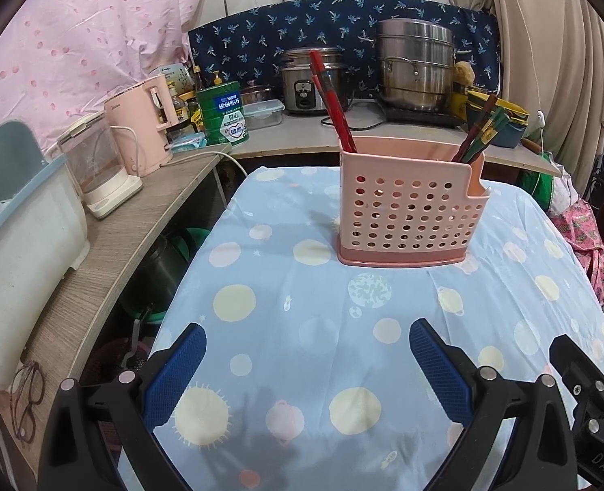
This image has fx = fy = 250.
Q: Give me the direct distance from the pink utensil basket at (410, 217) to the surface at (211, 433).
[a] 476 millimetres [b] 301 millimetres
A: [b]
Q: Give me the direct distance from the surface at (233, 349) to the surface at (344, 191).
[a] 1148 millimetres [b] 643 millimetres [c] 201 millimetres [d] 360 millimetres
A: [c]
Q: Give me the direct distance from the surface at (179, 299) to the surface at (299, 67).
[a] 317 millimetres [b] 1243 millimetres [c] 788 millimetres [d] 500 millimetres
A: [c]
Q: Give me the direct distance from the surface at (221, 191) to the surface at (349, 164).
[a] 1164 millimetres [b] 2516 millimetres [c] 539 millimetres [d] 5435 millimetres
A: [c]
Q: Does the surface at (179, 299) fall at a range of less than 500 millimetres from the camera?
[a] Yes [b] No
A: [a]
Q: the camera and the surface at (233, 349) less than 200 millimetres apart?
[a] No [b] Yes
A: [a]
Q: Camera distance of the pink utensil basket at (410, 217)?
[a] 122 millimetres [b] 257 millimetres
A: [b]
